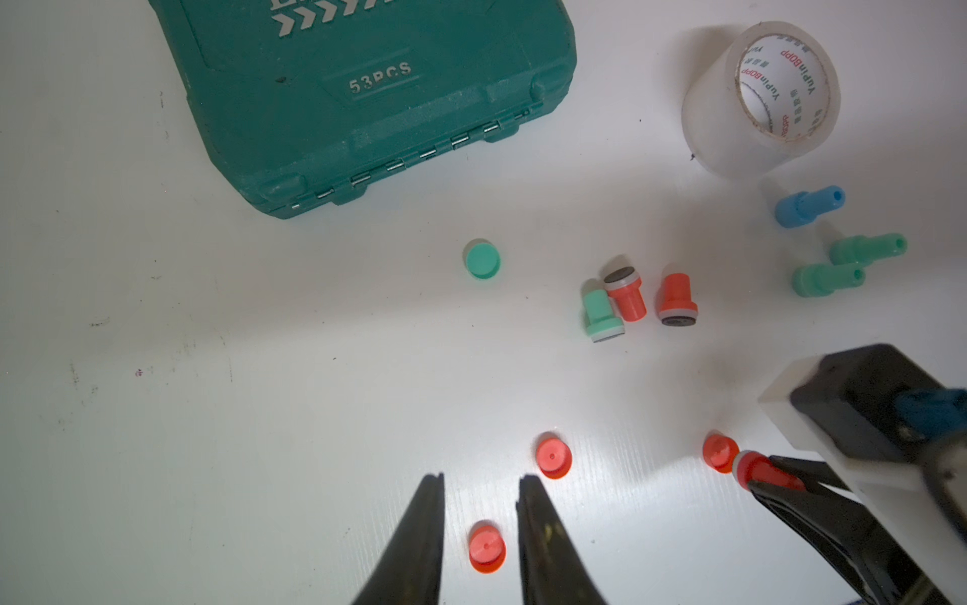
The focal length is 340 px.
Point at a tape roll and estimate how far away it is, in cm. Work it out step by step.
Pixel: (737, 112)
Edges: (716, 61), (808, 151)
Size in pixels = √((808 - 716)² + (151 - 61)²) = 129 px
Actual size ≈ 9.2 cm
Distance = focal length · actual size / size in pixels = 340 · 9.2 / 129 = 24.2 cm
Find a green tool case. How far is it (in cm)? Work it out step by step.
Pixel: (337, 91)
Edges: (191, 109), (553, 109)
Size in pixels = 553 - 191 = 362 px
Actual size ≈ 23.2 cm
Distance = focal length · actual size / size in pixels = 340 · 23.2 / 362 = 21.8 cm
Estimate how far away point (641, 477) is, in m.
0.26
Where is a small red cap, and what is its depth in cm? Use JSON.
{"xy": [552, 450], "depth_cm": 25.3}
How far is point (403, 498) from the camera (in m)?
0.24
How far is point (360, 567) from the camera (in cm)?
23.3
